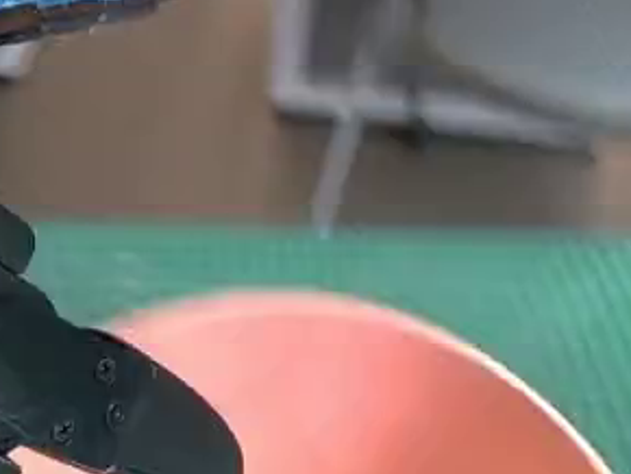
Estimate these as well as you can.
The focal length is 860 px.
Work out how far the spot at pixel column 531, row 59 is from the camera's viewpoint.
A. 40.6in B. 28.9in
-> A. 40.6in
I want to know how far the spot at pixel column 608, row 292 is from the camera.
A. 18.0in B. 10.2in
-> A. 18.0in
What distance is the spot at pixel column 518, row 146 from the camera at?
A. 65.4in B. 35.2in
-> A. 65.4in
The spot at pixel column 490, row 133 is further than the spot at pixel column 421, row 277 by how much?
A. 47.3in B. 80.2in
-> A. 47.3in
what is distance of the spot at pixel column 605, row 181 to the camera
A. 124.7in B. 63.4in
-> B. 63.4in
